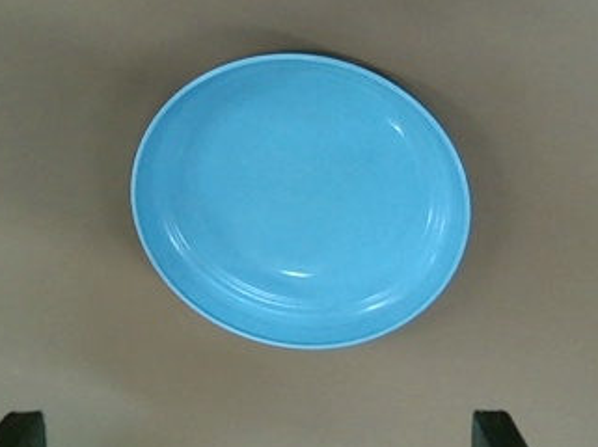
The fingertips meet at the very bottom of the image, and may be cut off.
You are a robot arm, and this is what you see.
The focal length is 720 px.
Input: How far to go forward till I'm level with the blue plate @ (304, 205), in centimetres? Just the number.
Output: 28.1
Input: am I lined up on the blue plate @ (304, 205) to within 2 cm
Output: Yes.
